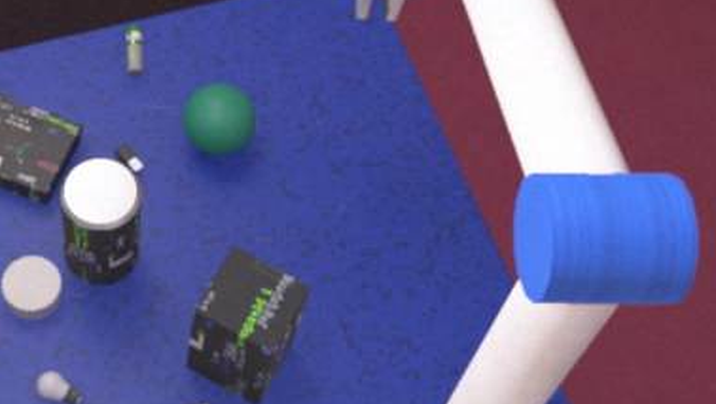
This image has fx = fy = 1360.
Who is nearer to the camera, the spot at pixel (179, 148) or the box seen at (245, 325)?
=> box seen at (245, 325)
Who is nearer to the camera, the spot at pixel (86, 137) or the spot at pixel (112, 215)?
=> spot at pixel (112, 215)
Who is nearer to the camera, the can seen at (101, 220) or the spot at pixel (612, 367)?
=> can seen at (101, 220)
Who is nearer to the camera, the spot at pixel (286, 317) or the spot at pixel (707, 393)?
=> spot at pixel (286, 317)
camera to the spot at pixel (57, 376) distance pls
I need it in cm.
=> 111.8
